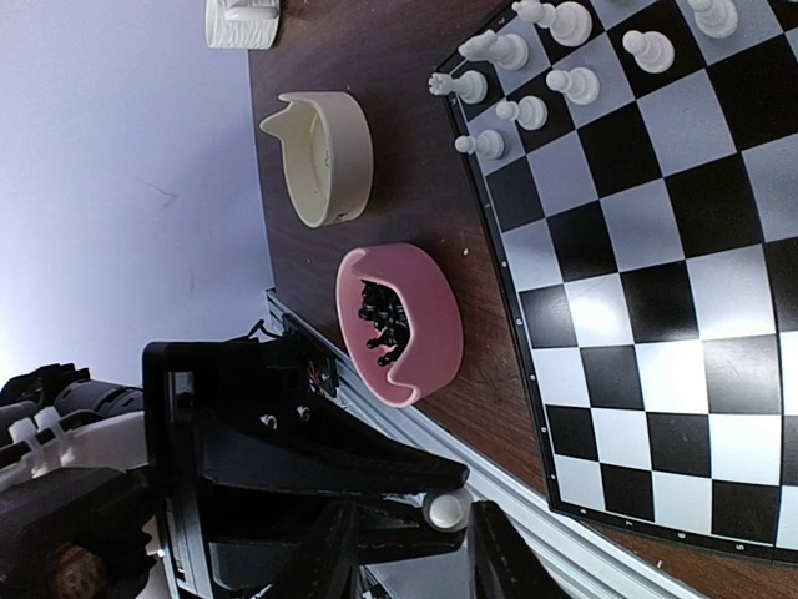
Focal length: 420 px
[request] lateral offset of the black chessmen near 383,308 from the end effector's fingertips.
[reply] I'd say 20 mm left.
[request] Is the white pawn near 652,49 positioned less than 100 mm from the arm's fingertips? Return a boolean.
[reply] False
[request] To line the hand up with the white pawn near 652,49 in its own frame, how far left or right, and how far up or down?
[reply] The gripper should go 85 mm right and 121 mm up.
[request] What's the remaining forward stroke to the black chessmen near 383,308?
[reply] That'd be 241 mm.
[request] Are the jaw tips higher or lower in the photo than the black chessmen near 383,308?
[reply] The jaw tips are lower in the photo.
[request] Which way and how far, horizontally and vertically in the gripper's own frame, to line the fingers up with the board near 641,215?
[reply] The alignment correction needed for the board near 641,215 in the tool frame is 90 mm right and 57 mm up.
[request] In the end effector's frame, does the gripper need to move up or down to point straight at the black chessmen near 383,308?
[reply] You'd move down.
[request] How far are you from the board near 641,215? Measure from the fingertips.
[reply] I'd put it at 136 mm.
